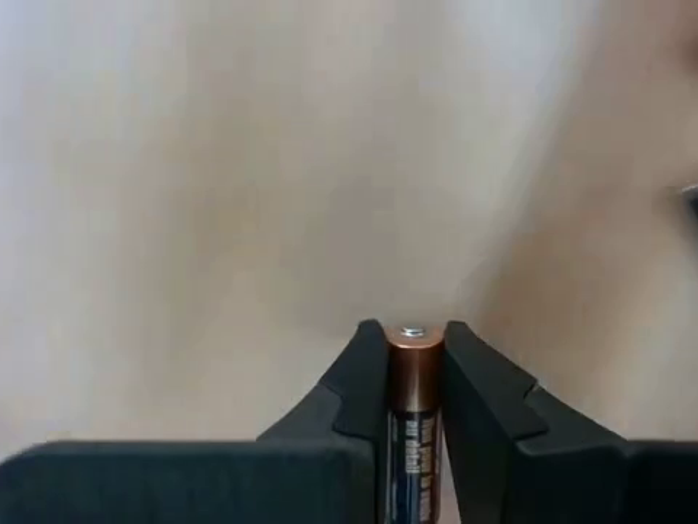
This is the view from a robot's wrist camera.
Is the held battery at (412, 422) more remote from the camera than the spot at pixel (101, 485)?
Yes.
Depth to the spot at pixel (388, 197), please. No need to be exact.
11 centimetres.
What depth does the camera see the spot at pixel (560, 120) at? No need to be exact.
10 centimetres.
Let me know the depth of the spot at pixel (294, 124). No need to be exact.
11 centimetres.
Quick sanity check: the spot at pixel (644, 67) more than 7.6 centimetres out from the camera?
Yes.
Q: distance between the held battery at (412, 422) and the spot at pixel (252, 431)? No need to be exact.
5 centimetres.
